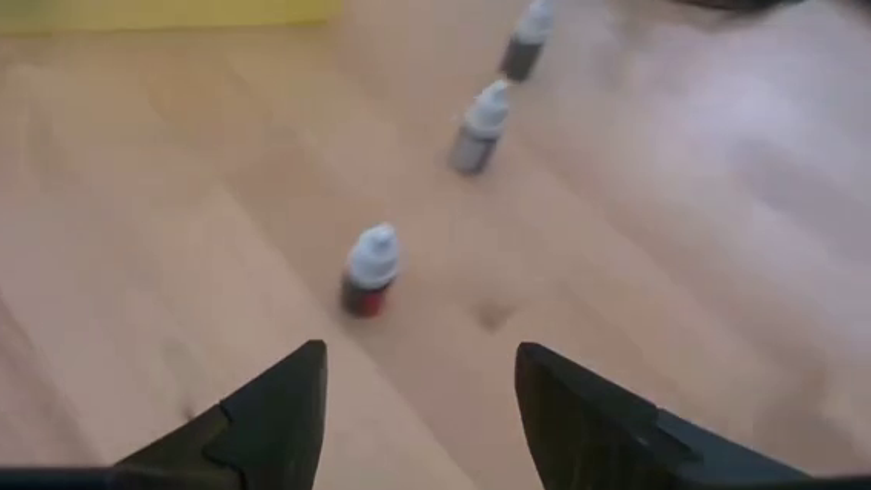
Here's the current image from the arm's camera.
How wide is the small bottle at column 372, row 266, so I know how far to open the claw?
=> 18 millimetres
